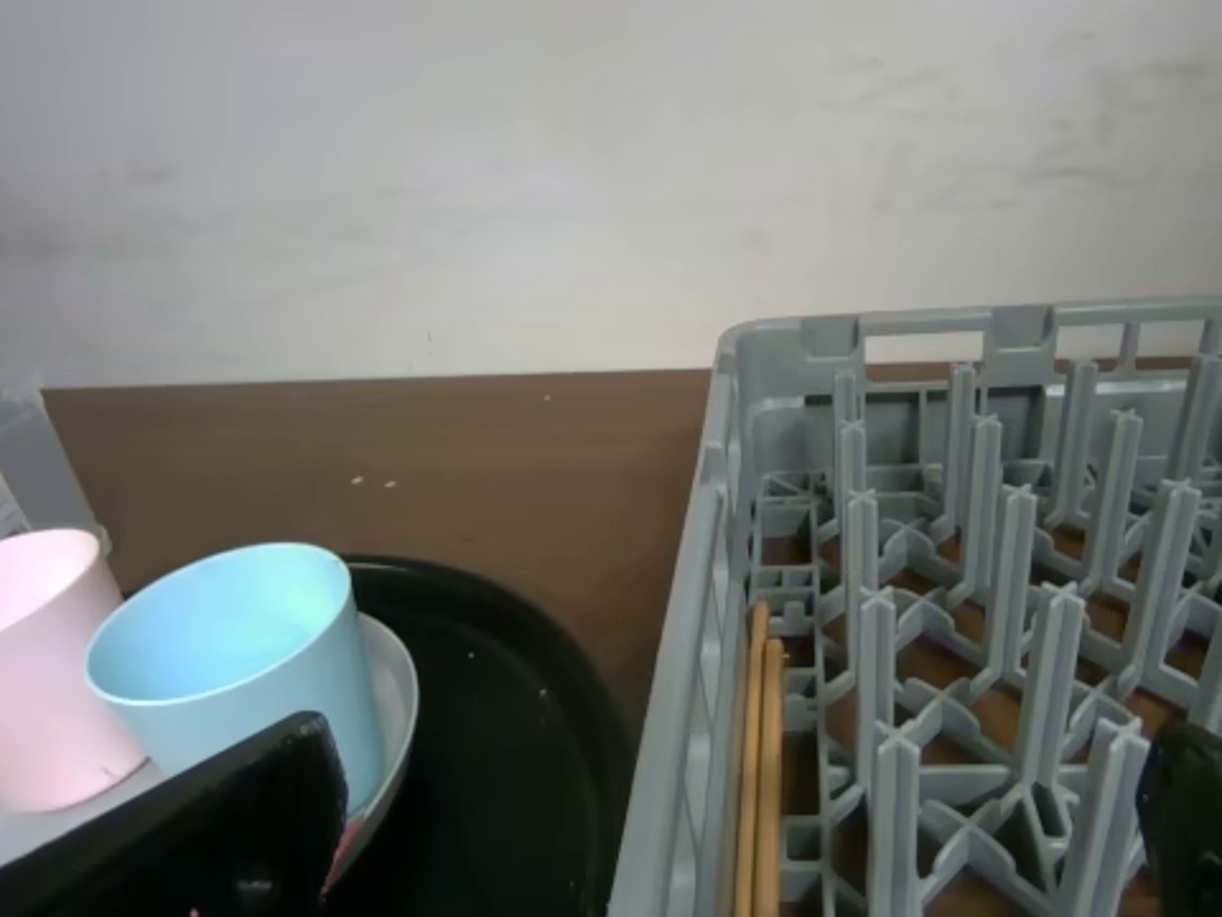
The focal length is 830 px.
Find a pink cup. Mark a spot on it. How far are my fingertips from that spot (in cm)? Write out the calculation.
Where the fingertips would meet: at (726, 760), depth ≈ 9.5 cm
Pink cup: at (11, 648), depth ≈ 26.1 cm
Forward = object depth − fingertip depth = 26.1 − 9.5 = 16.6 cm
Right of the fingertips ≈ -22.8 cm
Down from the fingertips ≈ 2.6 cm
Distance = √(forward² + right² + down²) = √(16.6² + (-22.8)² + 2.6²) = 28.3 cm
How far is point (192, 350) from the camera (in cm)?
68.2
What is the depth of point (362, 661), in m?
0.264
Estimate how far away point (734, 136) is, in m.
0.554
